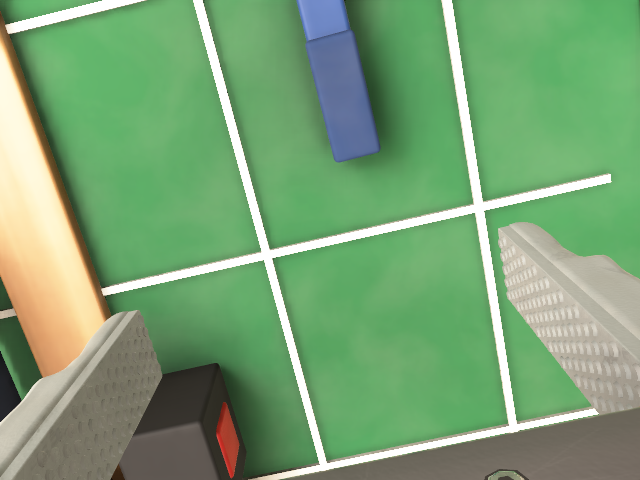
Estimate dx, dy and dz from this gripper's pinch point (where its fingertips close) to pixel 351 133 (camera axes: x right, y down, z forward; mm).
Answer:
(12, -63, 61)

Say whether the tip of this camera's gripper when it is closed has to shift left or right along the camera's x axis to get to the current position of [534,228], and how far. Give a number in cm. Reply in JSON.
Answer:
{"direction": "right", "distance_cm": 5.9}

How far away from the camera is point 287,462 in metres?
0.315

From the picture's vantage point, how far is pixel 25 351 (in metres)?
0.294

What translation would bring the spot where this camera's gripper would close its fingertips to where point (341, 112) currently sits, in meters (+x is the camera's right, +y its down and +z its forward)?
(0.008, -0.071, 0.058)

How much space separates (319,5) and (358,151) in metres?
0.059

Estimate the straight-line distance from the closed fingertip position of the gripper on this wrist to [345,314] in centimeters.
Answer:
10.8

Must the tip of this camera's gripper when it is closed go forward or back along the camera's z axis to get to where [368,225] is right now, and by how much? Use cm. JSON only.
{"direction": "forward", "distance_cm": 9.3}

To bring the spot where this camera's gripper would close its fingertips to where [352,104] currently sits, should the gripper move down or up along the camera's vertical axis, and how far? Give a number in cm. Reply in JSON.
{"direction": "up", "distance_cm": 7.4}

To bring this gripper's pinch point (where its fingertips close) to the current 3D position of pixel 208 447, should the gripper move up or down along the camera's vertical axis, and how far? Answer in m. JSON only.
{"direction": "down", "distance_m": 0.067}

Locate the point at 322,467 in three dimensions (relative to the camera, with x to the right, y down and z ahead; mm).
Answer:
(1, 119, 314)

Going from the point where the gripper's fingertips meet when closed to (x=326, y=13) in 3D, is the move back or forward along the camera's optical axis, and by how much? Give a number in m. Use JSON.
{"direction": "forward", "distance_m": 0.049}

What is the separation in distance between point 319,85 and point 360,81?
0.016m

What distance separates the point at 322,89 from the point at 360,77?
1.6 cm

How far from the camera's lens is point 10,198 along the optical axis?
262 mm

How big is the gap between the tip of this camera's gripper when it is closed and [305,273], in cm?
10.0

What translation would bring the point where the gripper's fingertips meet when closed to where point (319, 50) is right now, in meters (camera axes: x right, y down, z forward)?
(-0.001, -0.094, 0.051)

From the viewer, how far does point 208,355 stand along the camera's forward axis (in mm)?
296

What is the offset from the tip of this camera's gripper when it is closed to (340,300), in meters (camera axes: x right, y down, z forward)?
(0.009, 0.009, 0.104)

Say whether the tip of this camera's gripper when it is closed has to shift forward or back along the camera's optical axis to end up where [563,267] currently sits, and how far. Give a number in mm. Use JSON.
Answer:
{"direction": "back", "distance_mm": 47}
